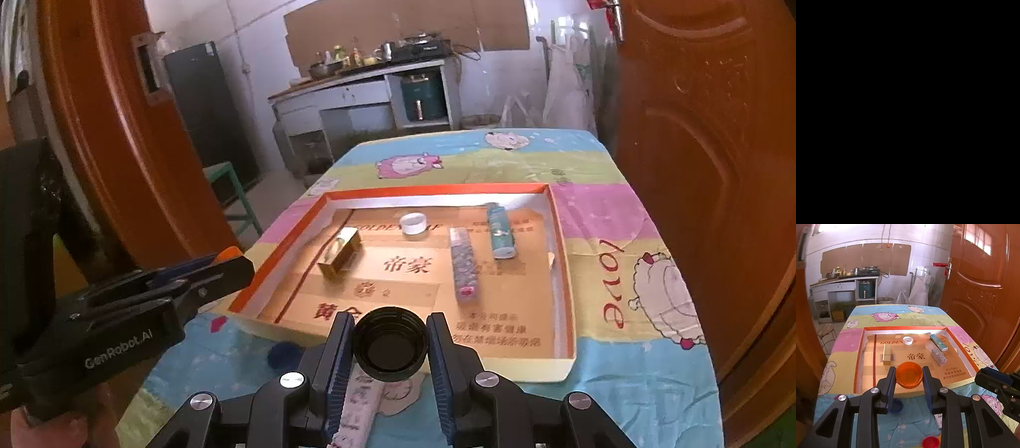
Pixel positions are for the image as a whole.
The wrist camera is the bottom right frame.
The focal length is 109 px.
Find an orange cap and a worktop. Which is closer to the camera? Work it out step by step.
Orange cap: at (909, 377), depth ≈ 11.8 cm
Worktop: at (893, 317), depth ≈ 48.4 cm
Depths: 11.8 < 48.4
Closer to the camera: orange cap
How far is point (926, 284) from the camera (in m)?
1.332
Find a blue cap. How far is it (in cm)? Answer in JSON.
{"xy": [896, 405], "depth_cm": 17.8}
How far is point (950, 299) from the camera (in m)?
0.940
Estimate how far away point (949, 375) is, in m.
0.259
